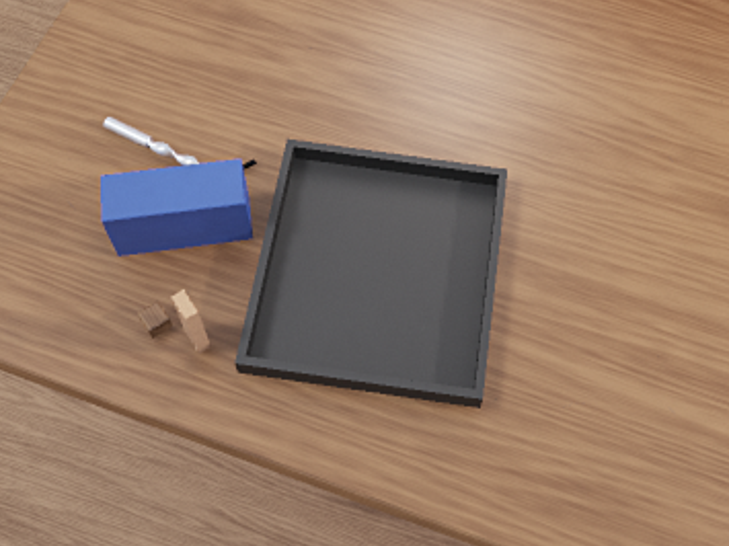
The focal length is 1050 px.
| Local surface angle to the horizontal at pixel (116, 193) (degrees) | 0° |
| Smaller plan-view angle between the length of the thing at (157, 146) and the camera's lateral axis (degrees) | 28° |
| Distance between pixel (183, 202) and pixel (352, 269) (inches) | 6 inches |
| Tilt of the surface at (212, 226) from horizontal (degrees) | 90° |
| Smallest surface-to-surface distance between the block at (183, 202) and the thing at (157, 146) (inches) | 1 inch |
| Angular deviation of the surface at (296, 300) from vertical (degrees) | 90° |
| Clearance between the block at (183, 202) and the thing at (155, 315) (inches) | 2 inches |
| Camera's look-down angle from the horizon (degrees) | 66° |
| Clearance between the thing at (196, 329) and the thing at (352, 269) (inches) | 1 inch |
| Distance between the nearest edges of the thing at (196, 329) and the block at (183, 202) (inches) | 3 inches |
